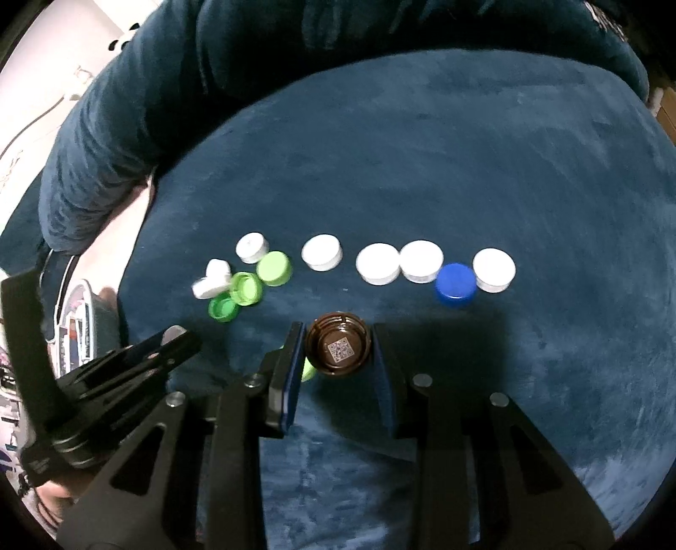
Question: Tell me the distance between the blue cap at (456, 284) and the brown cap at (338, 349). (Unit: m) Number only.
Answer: 0.097

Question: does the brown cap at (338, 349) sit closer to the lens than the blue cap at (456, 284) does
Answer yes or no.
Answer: yes

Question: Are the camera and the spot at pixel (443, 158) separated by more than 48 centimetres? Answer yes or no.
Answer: no

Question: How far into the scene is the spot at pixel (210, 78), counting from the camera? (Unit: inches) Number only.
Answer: 11.2

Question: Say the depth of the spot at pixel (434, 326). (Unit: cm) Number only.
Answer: 17.1

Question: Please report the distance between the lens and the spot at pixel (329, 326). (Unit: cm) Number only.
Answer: 12.1

